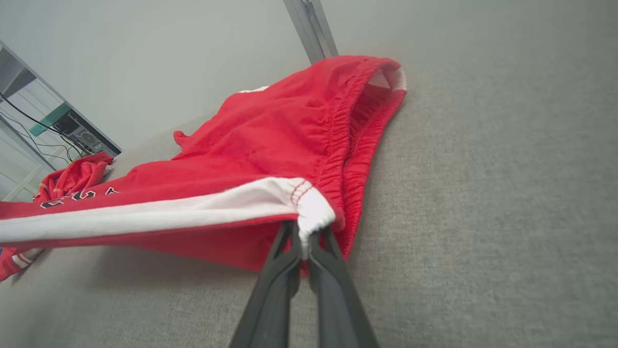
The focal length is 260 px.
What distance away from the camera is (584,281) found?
8.7 cm

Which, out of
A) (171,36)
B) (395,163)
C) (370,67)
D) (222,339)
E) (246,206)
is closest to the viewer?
(246,206)

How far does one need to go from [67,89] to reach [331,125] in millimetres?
1182

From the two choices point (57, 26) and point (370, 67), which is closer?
point (370, 67)

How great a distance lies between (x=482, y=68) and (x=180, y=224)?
23.6 centimetres

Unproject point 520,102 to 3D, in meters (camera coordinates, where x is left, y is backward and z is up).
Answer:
(-0.130, -0.161, 0.044)

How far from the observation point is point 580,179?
0.11 meters

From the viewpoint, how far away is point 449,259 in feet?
0.37

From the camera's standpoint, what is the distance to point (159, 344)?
0.14 meters

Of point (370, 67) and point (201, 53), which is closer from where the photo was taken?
point (370, 67)

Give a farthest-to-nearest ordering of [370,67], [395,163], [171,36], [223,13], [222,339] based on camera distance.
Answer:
[171,36] → [223,13] → [370,67] → [395,163] → [222,339]

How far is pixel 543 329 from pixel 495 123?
11.6 cm

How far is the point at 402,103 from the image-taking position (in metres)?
0.21

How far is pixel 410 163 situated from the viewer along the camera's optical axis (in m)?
0.16

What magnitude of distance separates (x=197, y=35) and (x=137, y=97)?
361 mm

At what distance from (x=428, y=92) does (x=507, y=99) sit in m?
0.06

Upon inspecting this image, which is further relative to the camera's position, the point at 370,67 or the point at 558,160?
the point at 370,67

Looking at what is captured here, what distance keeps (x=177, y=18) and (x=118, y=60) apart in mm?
283

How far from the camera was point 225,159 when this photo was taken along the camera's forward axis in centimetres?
24.0

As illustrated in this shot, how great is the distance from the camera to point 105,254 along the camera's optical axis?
24.6 cm

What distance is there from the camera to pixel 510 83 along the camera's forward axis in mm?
178

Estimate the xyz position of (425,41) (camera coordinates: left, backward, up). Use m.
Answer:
(-0.122, -0.284, 0.139)

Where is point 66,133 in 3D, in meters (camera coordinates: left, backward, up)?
(1.237, -1.249, 0.210)
